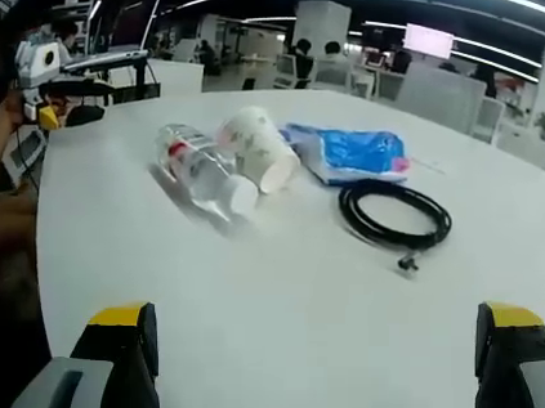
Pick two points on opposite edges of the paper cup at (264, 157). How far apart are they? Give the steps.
Physical span ≈ 9.7 cm
Opposite edges: (232, 117), (285, 183)
Span in the image = √((285 − 232)² + (183 − 117)²) = 85 px
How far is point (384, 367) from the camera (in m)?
0.146
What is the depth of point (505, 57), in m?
3.942
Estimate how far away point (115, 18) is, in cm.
69.4
